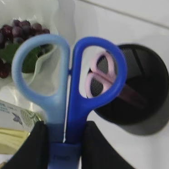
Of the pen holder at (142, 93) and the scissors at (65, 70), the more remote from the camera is the pen holder.
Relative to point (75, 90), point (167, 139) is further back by 18.7 cm.
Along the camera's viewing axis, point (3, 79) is 41.8 cm out.
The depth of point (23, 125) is 31.2 cm.
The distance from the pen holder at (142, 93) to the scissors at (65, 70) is 22.7 cm.
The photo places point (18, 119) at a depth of 30.6 cm.
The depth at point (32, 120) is 34.4 cm.
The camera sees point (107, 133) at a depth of 32.6 cm.
